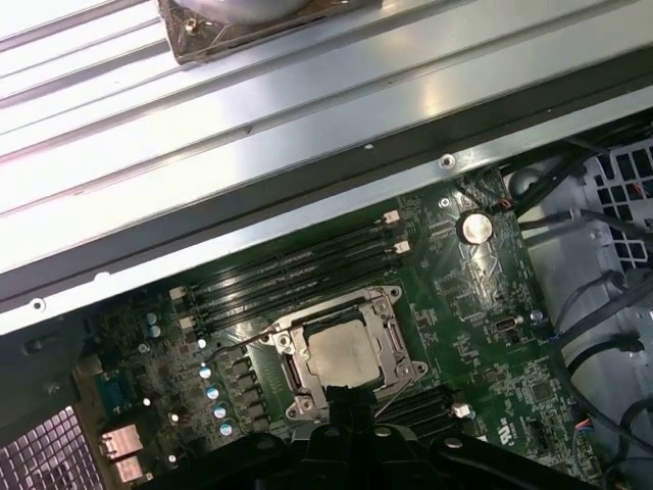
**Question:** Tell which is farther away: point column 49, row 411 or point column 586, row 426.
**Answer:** point column 586, row 426

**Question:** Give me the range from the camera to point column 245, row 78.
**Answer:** about 305 millimeters

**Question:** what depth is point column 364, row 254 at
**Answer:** about 277 millimeters

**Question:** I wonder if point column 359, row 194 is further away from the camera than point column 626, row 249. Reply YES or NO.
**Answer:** NO

